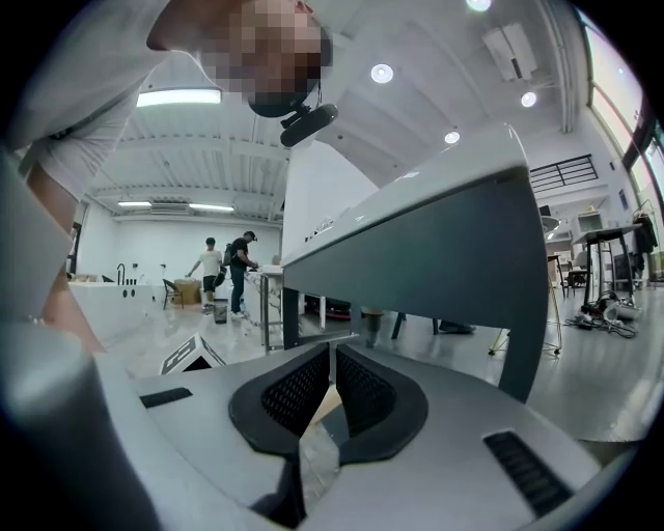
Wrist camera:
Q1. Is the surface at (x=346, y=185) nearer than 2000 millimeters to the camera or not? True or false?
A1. False

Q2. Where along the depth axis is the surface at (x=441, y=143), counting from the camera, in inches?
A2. 170.4 inches

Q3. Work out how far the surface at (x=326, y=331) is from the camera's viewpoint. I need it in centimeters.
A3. 119.3 centimeters

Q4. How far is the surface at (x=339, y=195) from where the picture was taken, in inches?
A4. 122.0 inches

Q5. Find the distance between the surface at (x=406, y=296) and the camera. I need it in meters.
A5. 0.109 meters

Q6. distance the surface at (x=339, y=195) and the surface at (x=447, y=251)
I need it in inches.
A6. 132.0 inches

